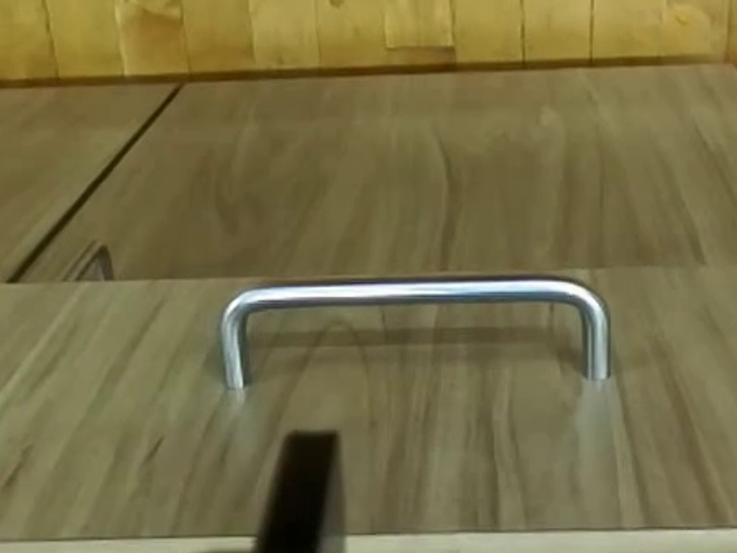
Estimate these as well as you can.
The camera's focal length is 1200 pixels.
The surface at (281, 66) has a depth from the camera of 102.3 centimetres.
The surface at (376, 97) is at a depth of 88.2 centimetres.
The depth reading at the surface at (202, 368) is 34.9 centimetres.
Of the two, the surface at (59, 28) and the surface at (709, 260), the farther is the surface at (59, 28).
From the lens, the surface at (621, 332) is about 35.1 centimetres away.
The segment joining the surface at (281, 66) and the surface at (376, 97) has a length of 16.7 centimetres.
